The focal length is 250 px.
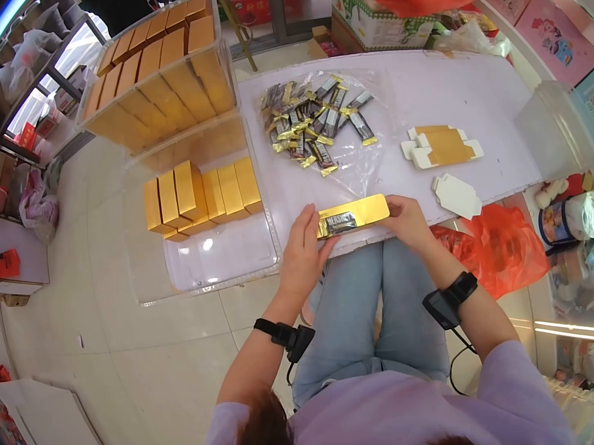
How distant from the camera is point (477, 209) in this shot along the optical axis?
43.1 cm

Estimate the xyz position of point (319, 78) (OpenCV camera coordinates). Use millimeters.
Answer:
(47, -340, 520)

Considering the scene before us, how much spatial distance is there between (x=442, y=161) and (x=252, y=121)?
42.0cm

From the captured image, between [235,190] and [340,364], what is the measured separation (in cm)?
40.7

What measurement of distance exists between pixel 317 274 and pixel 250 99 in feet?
1.382

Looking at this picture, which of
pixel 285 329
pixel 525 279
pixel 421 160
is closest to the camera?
pixel 285 329

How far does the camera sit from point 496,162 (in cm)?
46.3

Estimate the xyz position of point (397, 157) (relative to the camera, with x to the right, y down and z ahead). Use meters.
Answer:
(0.205, -0.136, 0.478)

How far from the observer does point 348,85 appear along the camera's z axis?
1.706ft

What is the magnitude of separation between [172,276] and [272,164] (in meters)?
0.312

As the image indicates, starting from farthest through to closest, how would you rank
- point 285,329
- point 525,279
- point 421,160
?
point 525,279, point 421,160, point 285,329

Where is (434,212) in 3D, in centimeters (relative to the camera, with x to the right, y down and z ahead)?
(27.6, -2.1, 45.3)

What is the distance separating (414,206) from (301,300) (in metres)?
0.249

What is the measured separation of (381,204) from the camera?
16.16 inches

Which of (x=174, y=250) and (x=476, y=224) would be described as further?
(x=476, y=224)

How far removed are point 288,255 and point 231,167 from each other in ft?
0.646

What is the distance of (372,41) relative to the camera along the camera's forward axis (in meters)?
0.769

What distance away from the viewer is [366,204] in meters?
0.415

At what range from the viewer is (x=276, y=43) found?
3.979 ft

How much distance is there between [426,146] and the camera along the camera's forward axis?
0.459 metres

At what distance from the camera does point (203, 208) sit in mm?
443
